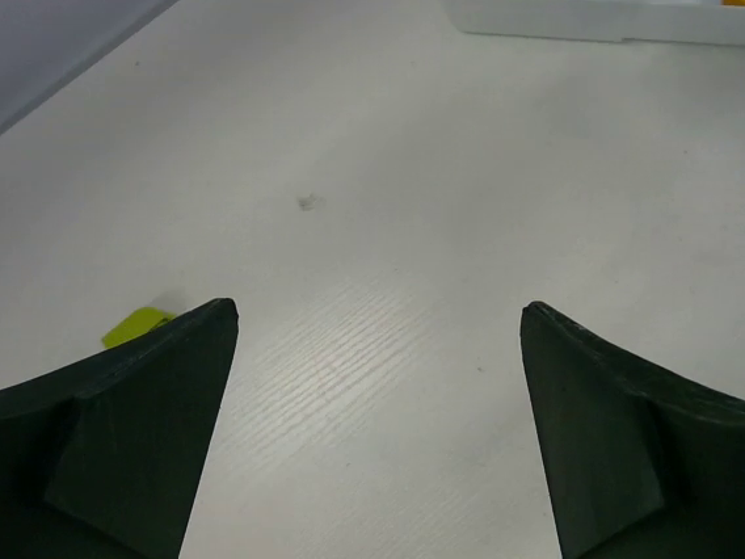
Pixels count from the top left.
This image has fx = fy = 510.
Against the small lime lego near <146, 319>, is the white container tray near <610, 1> positioned right or left in this shot?
1) left
2) right
-> 2
Which way does the white container tray near <610, 1> have to go in the picture to reach the small lime lego near <146, 319>? Up or down?
1) up
2) down
-> 2
Moving the gripper 5 cm ahead, are its fingertips left short of the small lime lego near <146, 319>?
1) No
2) Yes
-> 2
do the fingertips undershoot the white container tray near <610, 1> when the gripper goes 13 cm forward?
1) No
2) Yes
-> 2
